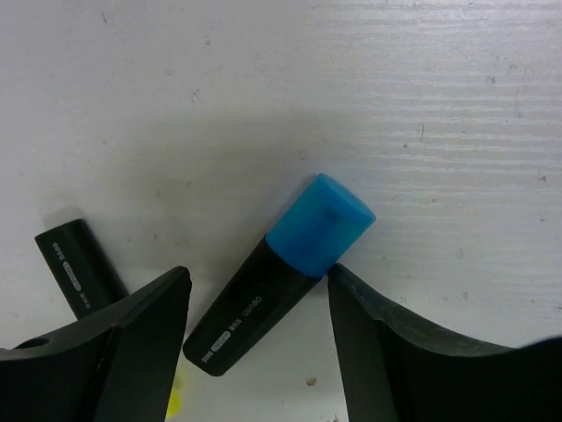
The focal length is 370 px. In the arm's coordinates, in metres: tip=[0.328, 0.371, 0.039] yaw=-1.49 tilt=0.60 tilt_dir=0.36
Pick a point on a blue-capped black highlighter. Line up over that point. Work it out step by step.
Blue-capped black highlighter: at (279, 278)
Where the gripper would land: (258, 272)
Error right in the picture ≈ 0.010 m
Error up in the picture ≈ 0.003 m
Picture right, in the arm's axes = (cos(yaw), sin(yaw)) = (cos(-1.49), sin(-1.49)) = (0.081, -0.997)
Picture up, in the arm's axes = (-sin(yaw), cos(yaw)) = (0.997, 0.081)
Move = error right · picture right + error up · picture up = 0.010 · (0.081, -0.997) + 0.003 · (0.997, 0.081) = (0.004, -0.010) m
Target = tip + move = (0.328, 0.371) + (0.004, -0.010) = (0.332, 0.361) m
Length of the move = √(0.004² + (-0.010)²) = 0.011 m
Lined up to begin with (within 0.02 m)? 0.011 < 0.02, so yes
